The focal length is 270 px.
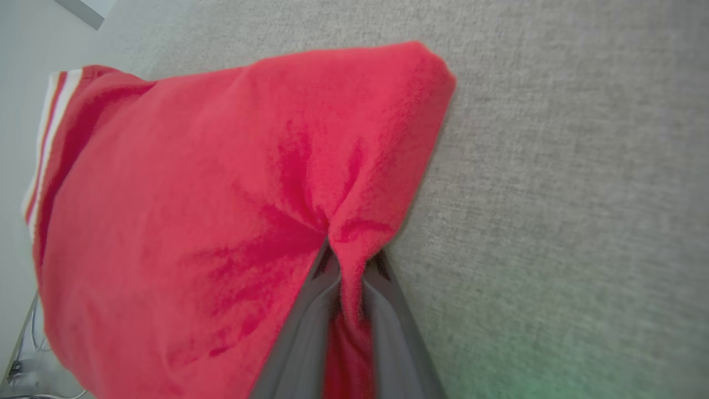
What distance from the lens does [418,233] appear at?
0.279 ft

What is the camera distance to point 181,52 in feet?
0.555

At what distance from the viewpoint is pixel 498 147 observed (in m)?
0.080

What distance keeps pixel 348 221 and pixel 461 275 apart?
0.118 ft

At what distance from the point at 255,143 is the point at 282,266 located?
44 mm

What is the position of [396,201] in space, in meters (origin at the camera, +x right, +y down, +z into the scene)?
(0.013, 0.001, 0.087)

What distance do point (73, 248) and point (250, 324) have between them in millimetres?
103

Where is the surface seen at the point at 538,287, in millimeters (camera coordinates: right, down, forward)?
(47, 22, 69)

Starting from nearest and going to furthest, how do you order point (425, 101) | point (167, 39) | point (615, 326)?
point (615, 326), point (425, 101), point (167, 39)

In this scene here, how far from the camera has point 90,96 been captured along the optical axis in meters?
0.134

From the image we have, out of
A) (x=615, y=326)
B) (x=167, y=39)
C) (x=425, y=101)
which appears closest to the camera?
(x=615, y=326)

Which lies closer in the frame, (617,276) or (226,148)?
(617,276)

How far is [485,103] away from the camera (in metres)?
0.084

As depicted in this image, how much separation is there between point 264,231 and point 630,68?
118 millimetres

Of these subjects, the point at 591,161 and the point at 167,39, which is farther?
the point at 167,39

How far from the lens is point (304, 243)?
0.096 m

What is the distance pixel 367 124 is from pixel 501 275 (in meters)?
0.057

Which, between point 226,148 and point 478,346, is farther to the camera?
point 226,148

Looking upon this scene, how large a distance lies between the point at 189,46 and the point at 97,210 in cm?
11.2

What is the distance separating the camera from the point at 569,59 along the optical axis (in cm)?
7.7

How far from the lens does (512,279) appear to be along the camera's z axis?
2.83 inches

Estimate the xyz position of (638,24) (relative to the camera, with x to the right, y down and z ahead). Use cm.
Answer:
(8.0, -4.9, 7.1)

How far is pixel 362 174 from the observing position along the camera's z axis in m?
0.085
